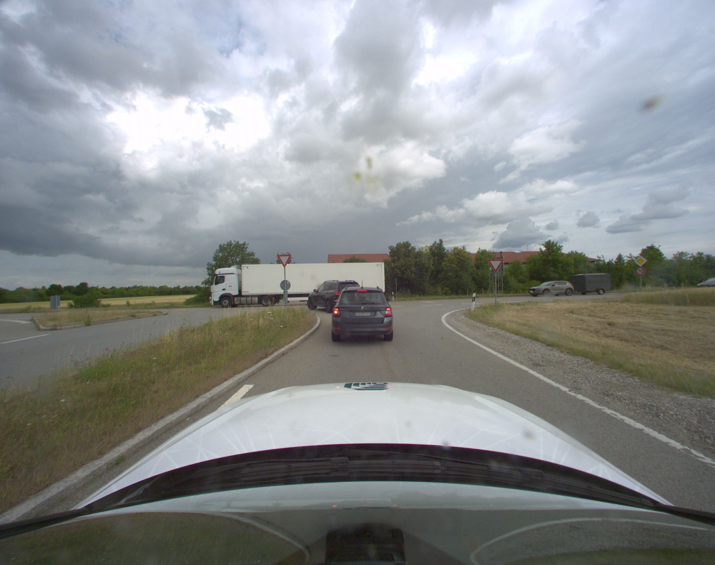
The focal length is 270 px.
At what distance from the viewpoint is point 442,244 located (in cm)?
4788

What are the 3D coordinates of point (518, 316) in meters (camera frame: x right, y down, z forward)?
(6.73, 1.53, 11.56)

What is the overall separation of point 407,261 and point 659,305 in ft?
84.5

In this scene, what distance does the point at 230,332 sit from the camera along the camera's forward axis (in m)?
7.89

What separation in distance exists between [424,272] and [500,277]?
11718 mm

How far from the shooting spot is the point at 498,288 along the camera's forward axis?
40113mm

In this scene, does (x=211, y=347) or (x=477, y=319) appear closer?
(x=211, y=347)

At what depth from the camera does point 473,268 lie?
142 ft

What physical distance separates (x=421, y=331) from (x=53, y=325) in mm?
15007

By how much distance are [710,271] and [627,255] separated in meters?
12.8

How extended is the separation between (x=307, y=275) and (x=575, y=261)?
133 feet

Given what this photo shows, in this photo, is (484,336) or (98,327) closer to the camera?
(484,336)

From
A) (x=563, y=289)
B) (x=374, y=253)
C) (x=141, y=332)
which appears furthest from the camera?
(x=374, y=253)

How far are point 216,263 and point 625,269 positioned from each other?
2434 inches

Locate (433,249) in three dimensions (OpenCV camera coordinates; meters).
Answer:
(12.46, -5.44, 46.76)

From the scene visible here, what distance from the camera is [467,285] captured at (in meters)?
38.5

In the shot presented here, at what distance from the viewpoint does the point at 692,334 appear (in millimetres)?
7327

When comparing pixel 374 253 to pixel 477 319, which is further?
pixel 374 253

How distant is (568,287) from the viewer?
28.7 meters

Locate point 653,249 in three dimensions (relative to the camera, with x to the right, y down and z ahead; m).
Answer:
(54.76, -5.79, 50.36)

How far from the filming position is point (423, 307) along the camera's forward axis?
16943 mm

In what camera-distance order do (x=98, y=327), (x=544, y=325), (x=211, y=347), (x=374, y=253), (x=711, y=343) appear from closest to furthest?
(x=211, y=347) < (x=711, y=343) < (x=544, y=325) < (x=98, y=327) < (x=374, y=253)

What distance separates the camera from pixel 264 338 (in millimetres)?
6280
